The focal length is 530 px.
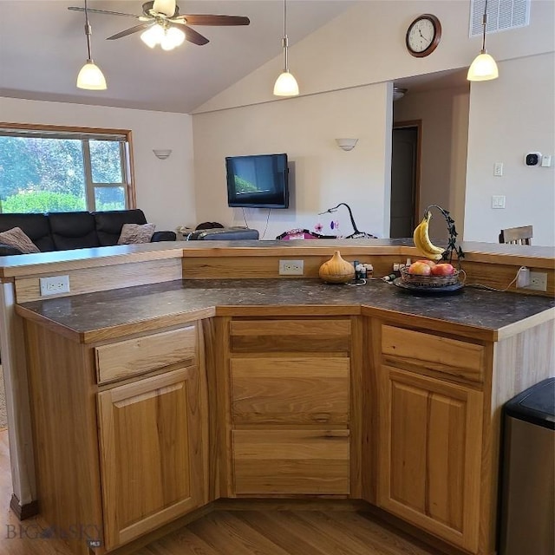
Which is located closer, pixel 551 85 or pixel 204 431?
pixel 204 431

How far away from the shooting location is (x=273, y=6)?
517 centimetres

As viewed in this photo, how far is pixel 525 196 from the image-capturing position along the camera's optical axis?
14.9 feet

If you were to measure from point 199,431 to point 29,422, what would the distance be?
2.21 feet

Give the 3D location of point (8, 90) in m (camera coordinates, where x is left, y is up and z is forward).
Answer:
(3.04, 2.11, 6.00)

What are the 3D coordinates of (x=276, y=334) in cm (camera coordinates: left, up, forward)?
(0, -21, 197)

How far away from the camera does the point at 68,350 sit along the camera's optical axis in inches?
67.6

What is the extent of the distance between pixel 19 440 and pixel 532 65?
14.7 ft

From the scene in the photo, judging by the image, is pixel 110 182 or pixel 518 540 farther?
pixel 110 182

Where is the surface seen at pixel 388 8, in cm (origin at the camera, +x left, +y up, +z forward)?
(-108, 262, 517)

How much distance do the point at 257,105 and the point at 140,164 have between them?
1.87m

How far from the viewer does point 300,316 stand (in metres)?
1.96

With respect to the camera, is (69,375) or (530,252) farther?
(530,252)

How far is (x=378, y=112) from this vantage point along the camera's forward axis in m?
5.48

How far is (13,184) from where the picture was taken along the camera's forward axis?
6.36 m

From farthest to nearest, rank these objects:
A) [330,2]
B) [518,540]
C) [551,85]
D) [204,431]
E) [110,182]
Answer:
1. [110,182]
2. [330,2]
3. [551,85]
4. [204,431]
5. [518,540]

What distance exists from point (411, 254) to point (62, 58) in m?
4.71

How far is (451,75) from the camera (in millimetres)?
5133

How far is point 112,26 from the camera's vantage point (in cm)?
502

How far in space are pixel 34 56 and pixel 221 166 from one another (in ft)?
9.16

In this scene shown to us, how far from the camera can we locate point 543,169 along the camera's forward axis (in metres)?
4.39

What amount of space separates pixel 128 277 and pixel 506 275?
159cm

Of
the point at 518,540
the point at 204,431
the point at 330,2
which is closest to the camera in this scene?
the point at 518,540
